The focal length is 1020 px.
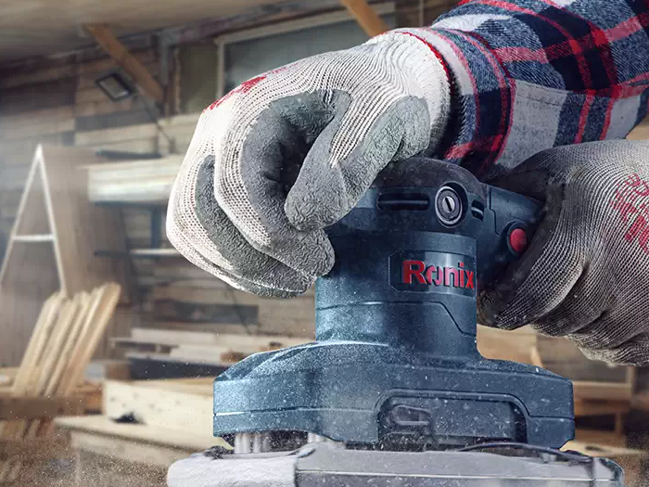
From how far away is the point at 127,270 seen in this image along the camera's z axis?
565 centimetres

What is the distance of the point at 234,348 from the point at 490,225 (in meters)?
3.49

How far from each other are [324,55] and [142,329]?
4.57m

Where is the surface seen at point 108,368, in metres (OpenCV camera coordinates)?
(-1.00, 0.58, 4.75)

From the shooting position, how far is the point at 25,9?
5.17m

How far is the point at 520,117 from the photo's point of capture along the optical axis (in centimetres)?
94

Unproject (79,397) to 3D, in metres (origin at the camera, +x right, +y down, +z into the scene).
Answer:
(-0.97, 0.61, 4.07)

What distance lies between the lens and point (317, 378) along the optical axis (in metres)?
0.72

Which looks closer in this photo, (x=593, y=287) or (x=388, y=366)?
(x=388, y=366)

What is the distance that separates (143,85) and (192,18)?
519mm

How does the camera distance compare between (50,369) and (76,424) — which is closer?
(76,424)

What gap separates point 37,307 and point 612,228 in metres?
5.50

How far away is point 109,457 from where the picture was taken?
10.1 ft

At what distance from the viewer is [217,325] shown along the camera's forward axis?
549 centimetres

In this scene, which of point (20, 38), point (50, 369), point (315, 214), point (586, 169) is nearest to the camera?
point (315, 214)

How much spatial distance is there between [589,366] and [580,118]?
9.98 ft

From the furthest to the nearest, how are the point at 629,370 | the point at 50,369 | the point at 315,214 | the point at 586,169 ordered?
the point at 50,369 → the point at 629,370 → the point at 586,169 → the point at 315,214

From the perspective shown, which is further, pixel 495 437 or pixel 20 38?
pixel 20 38

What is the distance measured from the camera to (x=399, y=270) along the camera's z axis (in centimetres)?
78

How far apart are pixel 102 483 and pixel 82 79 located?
3.85m

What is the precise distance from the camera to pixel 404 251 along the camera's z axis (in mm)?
778

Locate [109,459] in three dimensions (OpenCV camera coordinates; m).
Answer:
(-0.65, 0.66, 3.13)

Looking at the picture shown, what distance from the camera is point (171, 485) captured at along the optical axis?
77 centimetres
